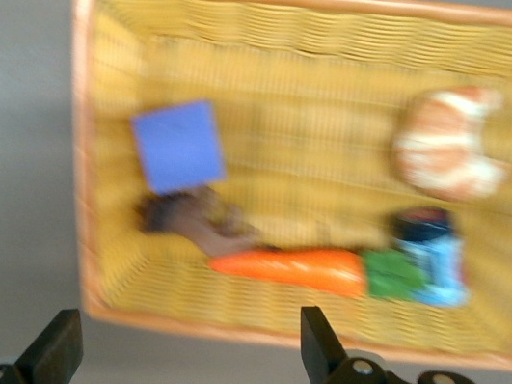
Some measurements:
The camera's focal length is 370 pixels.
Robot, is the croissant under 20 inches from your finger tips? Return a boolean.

true

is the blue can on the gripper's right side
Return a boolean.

true

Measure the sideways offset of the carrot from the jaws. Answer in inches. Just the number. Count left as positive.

-3.3

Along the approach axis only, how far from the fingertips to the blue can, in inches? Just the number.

6.1

